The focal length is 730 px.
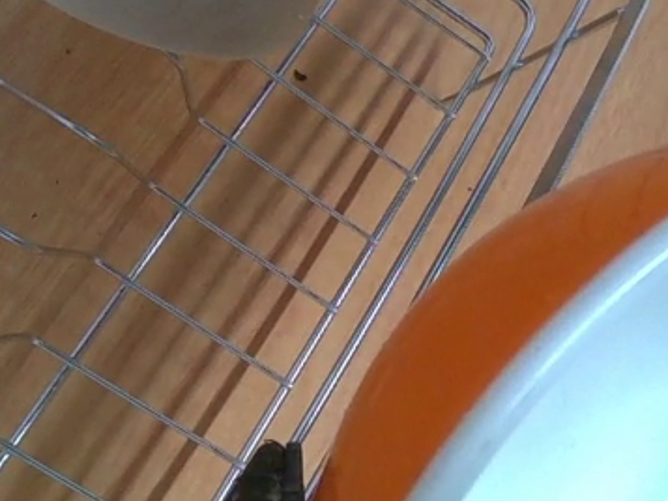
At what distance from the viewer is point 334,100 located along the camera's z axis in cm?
29.8

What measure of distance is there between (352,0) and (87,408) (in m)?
0.20

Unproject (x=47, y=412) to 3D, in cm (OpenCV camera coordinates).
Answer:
(-9.6, 5.4, 24.7)

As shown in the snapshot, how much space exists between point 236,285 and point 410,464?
0.21 meters

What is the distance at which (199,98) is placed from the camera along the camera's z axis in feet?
0.93

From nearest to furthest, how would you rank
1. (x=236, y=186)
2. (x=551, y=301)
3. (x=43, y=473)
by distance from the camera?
(x=551, y=301) < (x=43, y=473) < (x=236, y=186)

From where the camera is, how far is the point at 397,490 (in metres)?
0.06

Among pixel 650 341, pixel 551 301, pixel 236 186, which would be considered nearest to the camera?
pixel 551 301

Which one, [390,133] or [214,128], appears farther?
[390,133]

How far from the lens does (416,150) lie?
303 millimetres

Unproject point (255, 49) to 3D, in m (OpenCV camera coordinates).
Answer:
(-0.022, -0.056, 0.202)

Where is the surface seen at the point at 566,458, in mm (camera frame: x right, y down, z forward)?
(35, 32, 112)

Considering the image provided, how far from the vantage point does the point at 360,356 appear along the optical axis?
0.28 metres

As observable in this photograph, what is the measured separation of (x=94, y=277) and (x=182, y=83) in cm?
8.2

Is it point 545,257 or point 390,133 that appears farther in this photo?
point 390,133

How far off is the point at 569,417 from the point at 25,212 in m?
0.21

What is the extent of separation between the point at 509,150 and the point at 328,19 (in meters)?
0.10

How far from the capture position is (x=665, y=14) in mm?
354

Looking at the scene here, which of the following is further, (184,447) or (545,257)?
(184,447)

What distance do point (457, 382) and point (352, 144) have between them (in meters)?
0.24

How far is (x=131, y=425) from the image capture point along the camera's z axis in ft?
0.83

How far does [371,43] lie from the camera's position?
30.7 centimetres

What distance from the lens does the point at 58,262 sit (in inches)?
10.13
